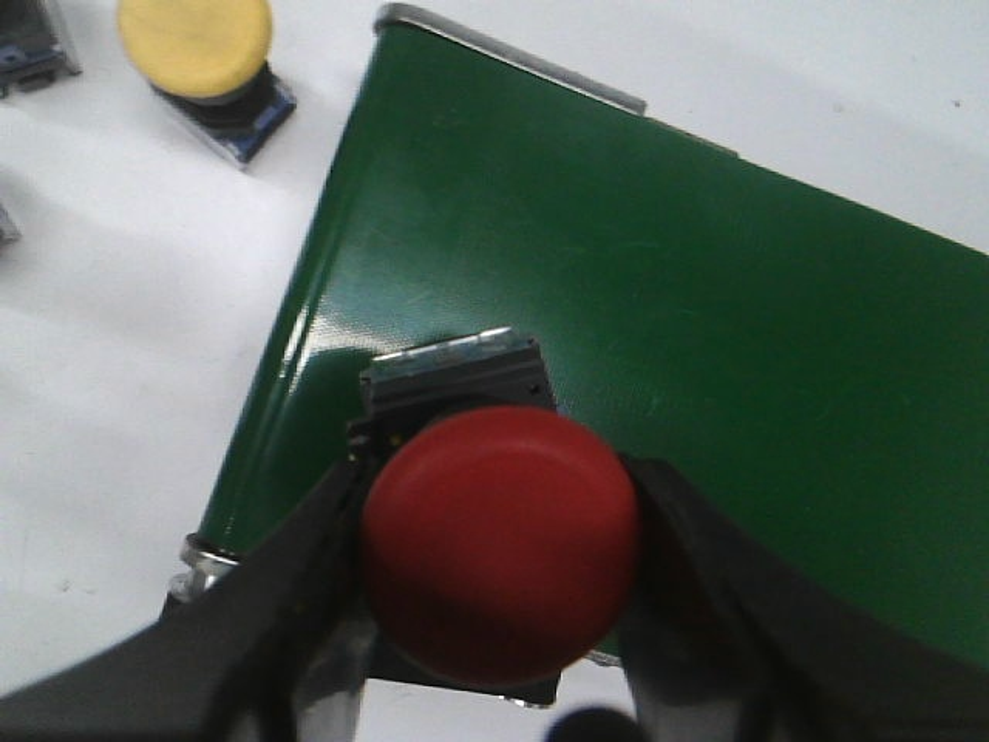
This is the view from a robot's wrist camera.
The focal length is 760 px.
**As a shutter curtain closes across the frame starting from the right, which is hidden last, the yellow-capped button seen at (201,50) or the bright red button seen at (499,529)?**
the yellow-capped button

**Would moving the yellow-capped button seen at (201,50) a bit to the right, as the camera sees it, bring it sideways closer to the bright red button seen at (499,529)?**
yes

